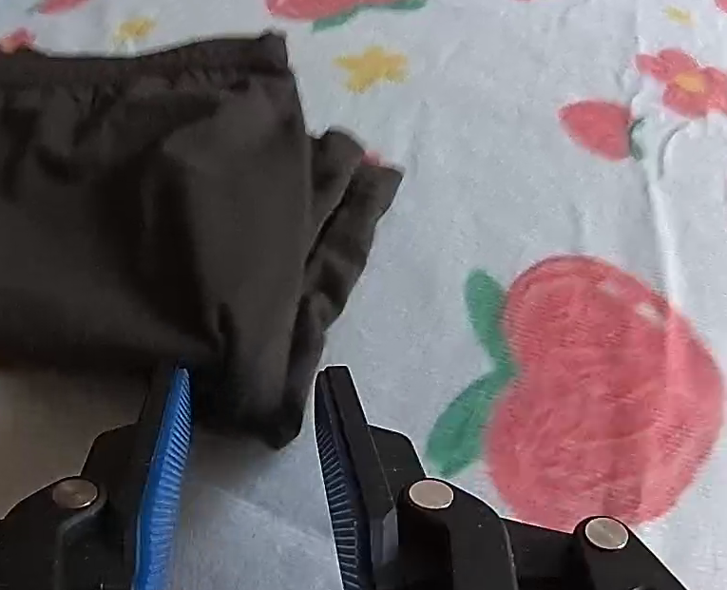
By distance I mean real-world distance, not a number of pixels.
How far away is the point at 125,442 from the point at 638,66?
0.863ft

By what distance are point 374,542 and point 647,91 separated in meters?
0.235

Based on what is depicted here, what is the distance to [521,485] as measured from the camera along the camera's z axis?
0.465ft

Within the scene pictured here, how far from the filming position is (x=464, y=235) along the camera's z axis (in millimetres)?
189

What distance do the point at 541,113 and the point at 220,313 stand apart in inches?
6.06

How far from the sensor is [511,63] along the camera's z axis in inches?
9.67

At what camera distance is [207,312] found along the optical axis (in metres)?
0.142

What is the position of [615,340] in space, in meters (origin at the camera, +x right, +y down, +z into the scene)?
(0.074, 0.014, 0.165)

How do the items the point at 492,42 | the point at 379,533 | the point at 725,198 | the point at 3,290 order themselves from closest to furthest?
the point at 379,533
the point at 3,290
the point at 725,198
the point at 492,42

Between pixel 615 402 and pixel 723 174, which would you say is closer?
pixel 615 402

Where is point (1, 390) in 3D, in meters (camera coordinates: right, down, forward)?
(-0.108, 0.031, 0.158)

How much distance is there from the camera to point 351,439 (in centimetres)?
9.4

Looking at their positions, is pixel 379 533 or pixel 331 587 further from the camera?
pixel 331 587

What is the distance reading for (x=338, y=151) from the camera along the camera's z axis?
0.629 ft

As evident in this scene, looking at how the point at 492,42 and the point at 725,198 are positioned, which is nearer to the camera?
the point at 725,198

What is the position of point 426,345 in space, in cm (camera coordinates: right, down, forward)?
(1.7, 1.4, 16.6)

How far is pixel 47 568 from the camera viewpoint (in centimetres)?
5.9

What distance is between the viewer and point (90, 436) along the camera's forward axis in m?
0.151

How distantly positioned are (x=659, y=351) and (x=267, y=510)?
0.118 metres

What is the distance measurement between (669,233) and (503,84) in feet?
0.310

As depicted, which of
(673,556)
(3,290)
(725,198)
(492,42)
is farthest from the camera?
(492,42)

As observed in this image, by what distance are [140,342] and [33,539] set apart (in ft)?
0.280

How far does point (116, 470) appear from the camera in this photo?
0.082 meters
